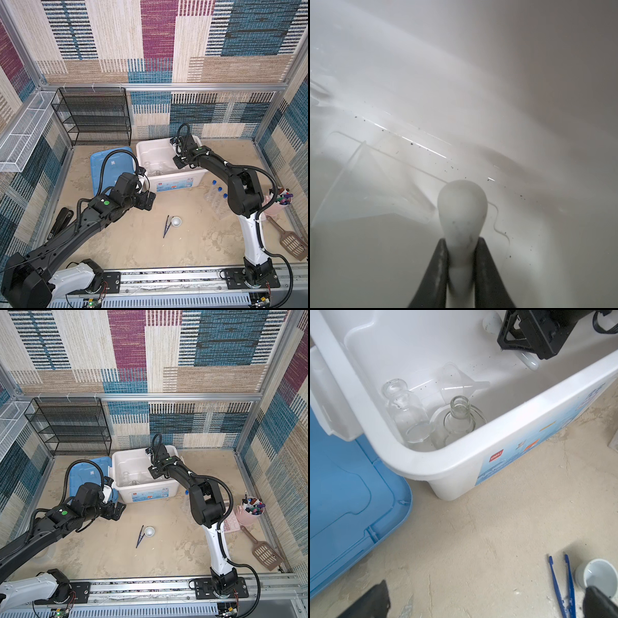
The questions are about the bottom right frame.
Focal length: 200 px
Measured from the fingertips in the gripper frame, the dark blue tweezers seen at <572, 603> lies one hundred twelve millimetres right, one hundred fifty-three millimetres down and one hundred millimetres forward.
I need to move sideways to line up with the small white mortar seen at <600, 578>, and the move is one hundred forty-eight millimetres right.
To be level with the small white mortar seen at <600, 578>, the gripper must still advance one hundred fourteen millimetres.
